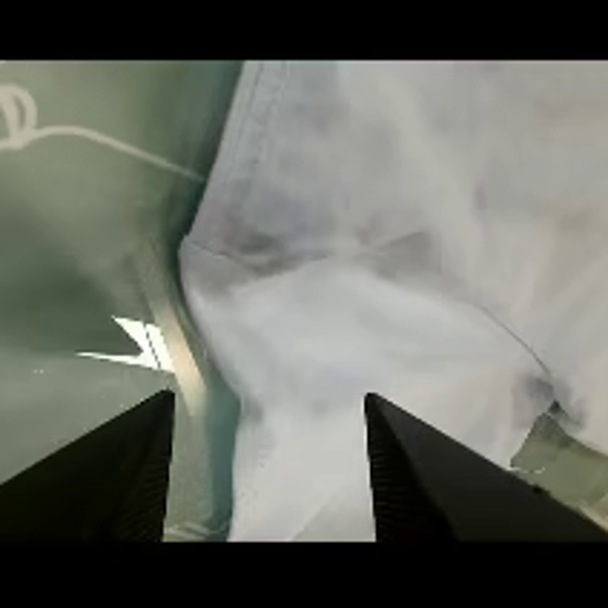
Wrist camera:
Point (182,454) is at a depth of 21.1 cm.
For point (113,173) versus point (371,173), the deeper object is point (371,173).
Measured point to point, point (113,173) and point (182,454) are 10.1 cm apart.
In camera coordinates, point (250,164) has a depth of 16.3 cm.
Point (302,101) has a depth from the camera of 16.1 cm.
